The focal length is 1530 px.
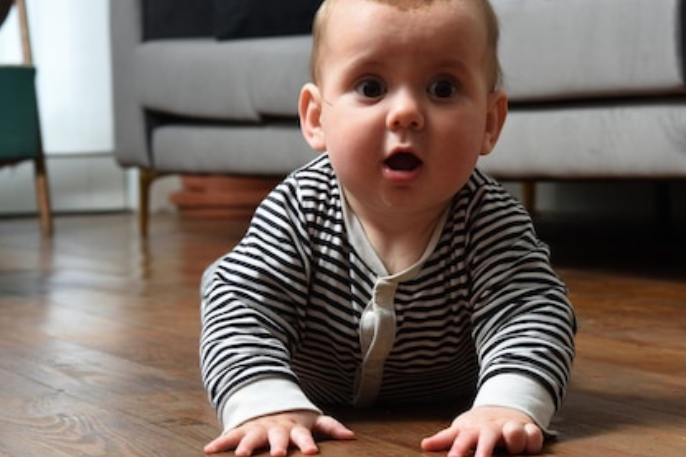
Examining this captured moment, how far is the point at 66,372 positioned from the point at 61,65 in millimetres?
3230

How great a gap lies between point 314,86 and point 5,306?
1.14 m

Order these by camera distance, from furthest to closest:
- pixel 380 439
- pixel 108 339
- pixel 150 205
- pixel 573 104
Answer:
pixel 150 205 > pixel 573 104 > pixel 108 339 > pixel 380 439

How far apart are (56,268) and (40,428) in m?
1.69

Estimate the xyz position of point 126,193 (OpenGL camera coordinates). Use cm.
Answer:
(-68, 11, -486)

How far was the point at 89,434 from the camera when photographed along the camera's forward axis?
1.21 m

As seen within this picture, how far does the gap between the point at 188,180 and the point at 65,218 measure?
1.38ft

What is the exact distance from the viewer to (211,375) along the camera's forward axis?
1199 mm

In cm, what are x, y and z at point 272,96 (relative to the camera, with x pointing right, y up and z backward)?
(-14, 26, -303)

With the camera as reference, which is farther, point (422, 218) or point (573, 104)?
point (573, 104)

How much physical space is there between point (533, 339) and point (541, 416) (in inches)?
3.2

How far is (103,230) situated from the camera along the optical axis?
13.1 feet

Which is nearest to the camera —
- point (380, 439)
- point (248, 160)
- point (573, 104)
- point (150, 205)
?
point (380, 439)

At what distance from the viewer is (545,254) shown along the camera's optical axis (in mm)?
1258

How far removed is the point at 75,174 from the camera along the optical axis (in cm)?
476

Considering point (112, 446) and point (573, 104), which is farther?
point (573, 104)

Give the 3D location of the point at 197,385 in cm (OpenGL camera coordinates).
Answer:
(-14, -15, -146)

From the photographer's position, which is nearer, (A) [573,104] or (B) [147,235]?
(A) [573,104]

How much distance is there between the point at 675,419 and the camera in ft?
4.00

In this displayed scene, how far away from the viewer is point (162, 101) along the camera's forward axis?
11.3 feet

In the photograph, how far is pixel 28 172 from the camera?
4710mm

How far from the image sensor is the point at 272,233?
1.26 m

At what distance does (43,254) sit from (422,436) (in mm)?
2205
